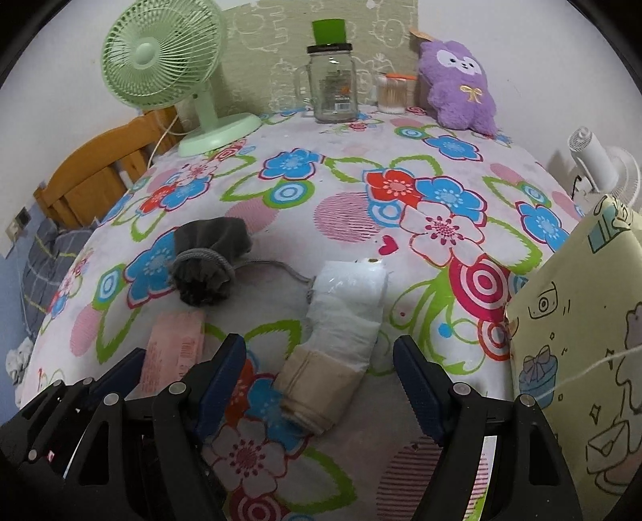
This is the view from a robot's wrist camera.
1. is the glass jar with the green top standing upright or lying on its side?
standing upright
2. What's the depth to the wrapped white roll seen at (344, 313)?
approximately 0.122 metres
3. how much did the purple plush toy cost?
can't tell from the photo
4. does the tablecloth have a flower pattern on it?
yes, it does
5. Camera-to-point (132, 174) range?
approximately 0.523 metres
